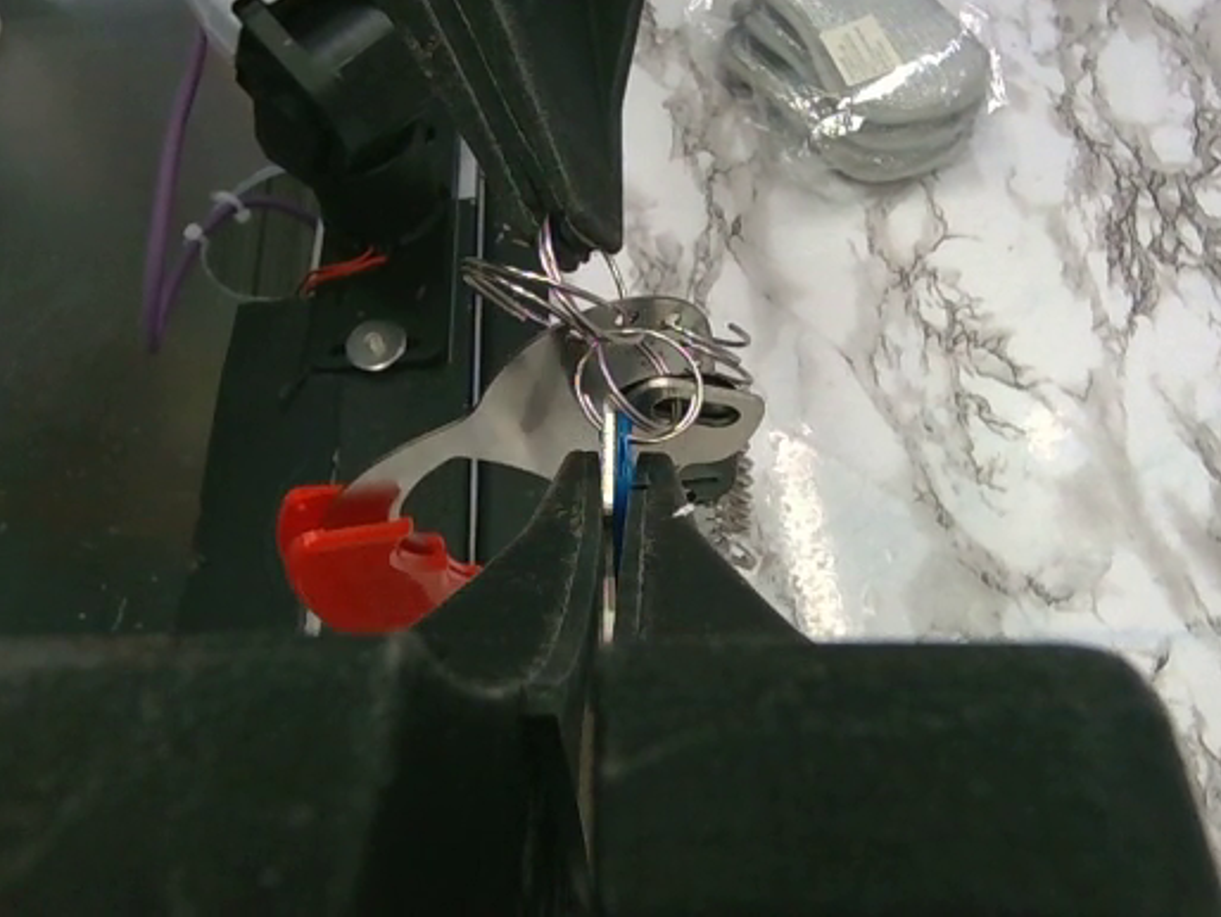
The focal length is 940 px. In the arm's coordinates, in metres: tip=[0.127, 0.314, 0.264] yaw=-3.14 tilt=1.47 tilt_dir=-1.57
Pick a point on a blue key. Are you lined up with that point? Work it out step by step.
Blue key: at (621, 462)
Spot straight below the gripper: (663, 775)
Gap right in the image ≈ 0.001 m
Gap up in the image ≈ -0.004 m
Image right, in the arm's axes = (cos(yaw), sin(yaw)) = (cos(-3.14), sin(-3.14)) = (-1.000, -0.002)
Image up, in the arm's axes = (-sin(yaw), cos(yaw)) = (0.002, -1.000)
Move = gap right × image right + gap up × image up = 0.001 × (-1.000, -0.002) + (-0.004) × (0.002, -1.000) = (-0.001, 0.004) m
Target = tip + move = (0.127, 0.314) + (-0.001, 0.004) = (0.126, 0.318) m
Length of the move = √((-0.001)² + 0.004²) = 0.004 m
Lined up (within 0.02 m)? 0.004 < 0.02, so yes
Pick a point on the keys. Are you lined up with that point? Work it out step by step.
Keys: at (692, 414)
Spot straight below the gripper: (663, 775)
Gap right in the image ≈ 0.012 m
Gap up in the image ≈ 0.009 m
Image right, in the arm's axes = (cos(yaw), sin(yaw)) = (cos(-3.14), sin(-3.14)) = (-1.000, -0.002)
Image up, in the arm's axes = (-sin(yaw), cos(yaw)) = (0.002, -1.000)
Move = gap right × image right + gap up × image up = 0.012 × (-1.000, -0.002) + 0.009 × (0.002, -1.000) = (-0.012, -0.009) m
Target = tip + move = (0.127, 0.314) + (-0.012, -0.009) = (0.115, 0.305) m
Length of the move = √((-0.012)² + (-0.009)²) = 0.015 m
Lined up (within 0.02 m)? 0.015 < 0.02, so yes
